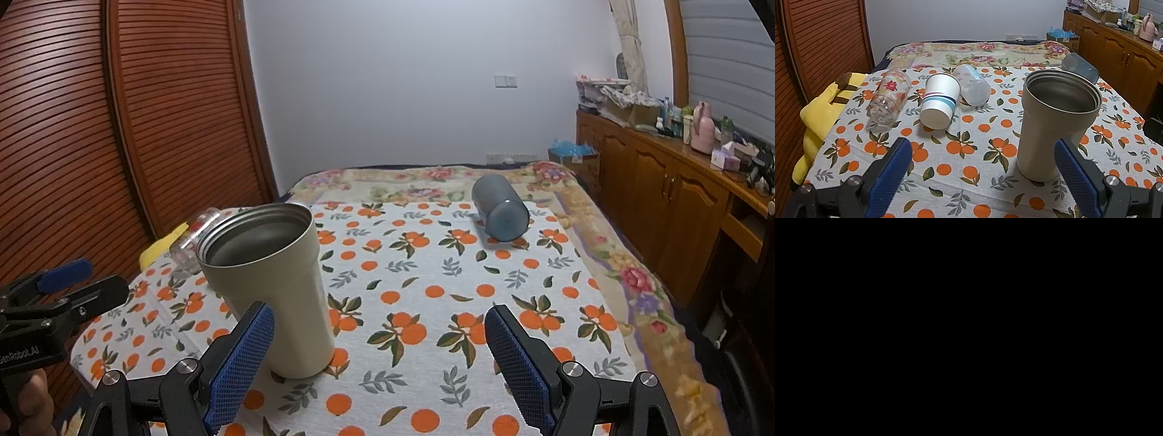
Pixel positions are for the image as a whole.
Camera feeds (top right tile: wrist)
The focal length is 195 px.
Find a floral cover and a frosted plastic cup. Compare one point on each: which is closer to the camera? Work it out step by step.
Floral cover: pixel (979, 56), depth ≈ 129.5 cm
Frosted plastic cup: pixel (972, 86), depth ≈ 36.3 cm
Comparison: 36.3 < 129.5
Closer to the camera: frosted plastic cup
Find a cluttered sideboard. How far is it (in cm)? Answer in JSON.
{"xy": [1127, 53], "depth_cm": 128.0}
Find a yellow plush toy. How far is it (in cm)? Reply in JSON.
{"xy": [817, 114], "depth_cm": 40.2}
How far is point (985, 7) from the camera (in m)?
2.110
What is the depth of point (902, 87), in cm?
35.0
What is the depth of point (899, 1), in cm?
191.8
